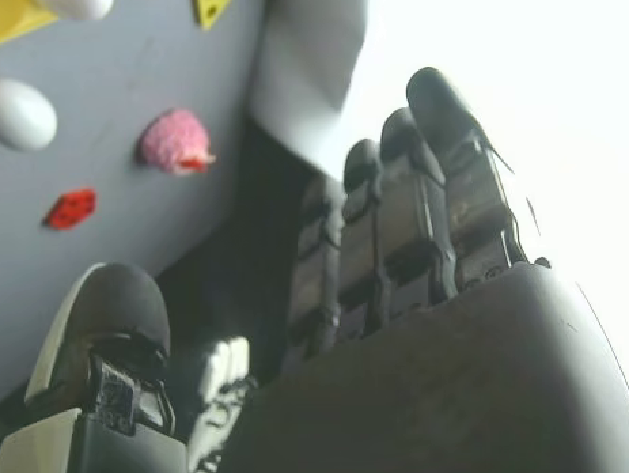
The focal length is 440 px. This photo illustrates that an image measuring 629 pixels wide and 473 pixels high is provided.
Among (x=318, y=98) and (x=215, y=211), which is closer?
(x=318, y=98)

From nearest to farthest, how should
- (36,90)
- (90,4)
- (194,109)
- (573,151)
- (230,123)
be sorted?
(90,4) < (36,90) < (573,151) < (194,109) < (230,123)

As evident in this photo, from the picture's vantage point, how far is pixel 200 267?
79.7 centimetres

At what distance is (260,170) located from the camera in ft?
2.329

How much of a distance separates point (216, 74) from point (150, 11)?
0.132 meters

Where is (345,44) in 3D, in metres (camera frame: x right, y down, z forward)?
(0.030, -0.185, 0.431)

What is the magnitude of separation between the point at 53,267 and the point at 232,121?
0.887ft

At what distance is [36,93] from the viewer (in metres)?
0.283

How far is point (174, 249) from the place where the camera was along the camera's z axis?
738 millimetres

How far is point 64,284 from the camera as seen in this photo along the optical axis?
535mm

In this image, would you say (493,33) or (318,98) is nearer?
(493,33)

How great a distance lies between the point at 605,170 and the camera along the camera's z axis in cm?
38.1

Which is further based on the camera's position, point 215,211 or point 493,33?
point 215,211

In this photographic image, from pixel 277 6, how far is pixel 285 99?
0.109 m

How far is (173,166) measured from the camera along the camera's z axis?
17.83 inches

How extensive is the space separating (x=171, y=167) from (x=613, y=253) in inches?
17.69

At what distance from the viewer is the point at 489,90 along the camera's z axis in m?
0.392

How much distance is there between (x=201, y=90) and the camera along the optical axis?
47.0cm

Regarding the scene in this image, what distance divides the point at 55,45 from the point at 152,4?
0.080 m

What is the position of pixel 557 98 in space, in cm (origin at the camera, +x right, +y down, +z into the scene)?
(20.1, -11.4, 36.4)

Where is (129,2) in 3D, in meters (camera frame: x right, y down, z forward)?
(-0.131, -0.166, 0.319)

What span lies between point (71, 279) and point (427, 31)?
47.9cm

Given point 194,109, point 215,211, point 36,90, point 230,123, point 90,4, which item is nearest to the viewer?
point 90,4
